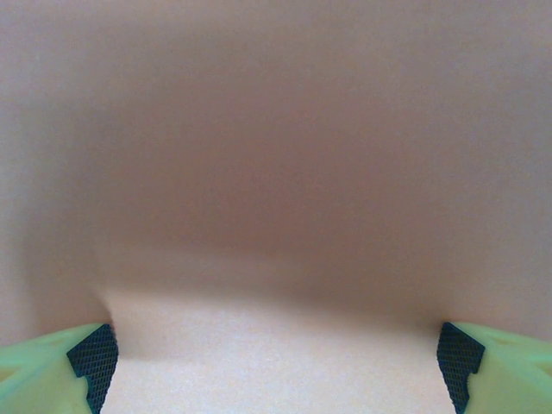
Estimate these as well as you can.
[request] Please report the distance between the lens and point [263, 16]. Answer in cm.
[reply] The camera is 6.7 cm from point [263, 16].
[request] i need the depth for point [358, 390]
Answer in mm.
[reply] 98 mm or so.
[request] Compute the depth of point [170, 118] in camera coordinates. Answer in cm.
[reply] The depth is 7.3 cm.
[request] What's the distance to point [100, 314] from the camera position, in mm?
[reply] 90 mm.
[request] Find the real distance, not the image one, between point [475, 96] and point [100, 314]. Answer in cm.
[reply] My estimate is 10.5 cm.
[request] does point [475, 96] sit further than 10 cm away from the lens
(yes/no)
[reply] no
